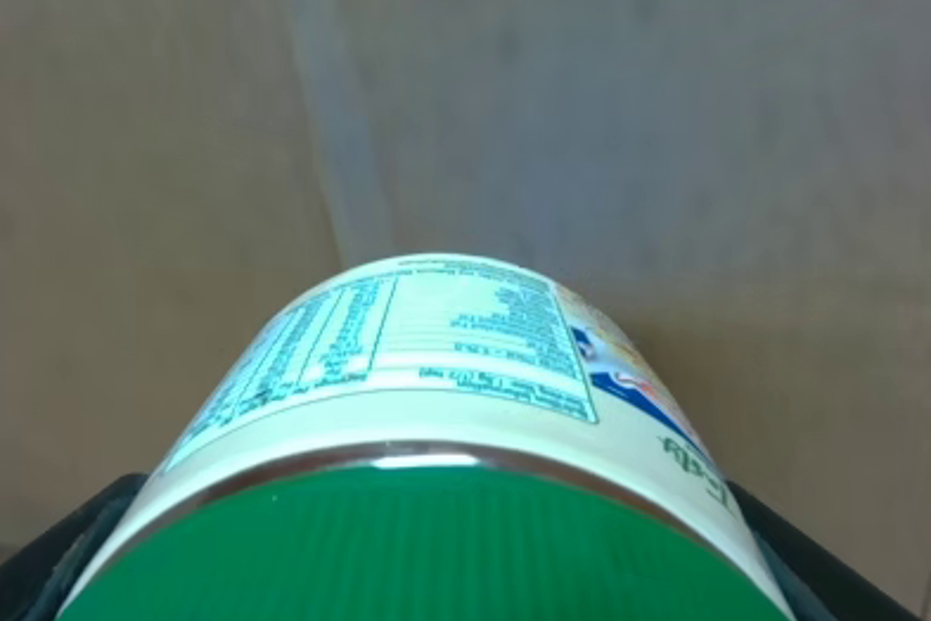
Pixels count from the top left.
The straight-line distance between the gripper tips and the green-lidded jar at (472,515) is 0.035m.
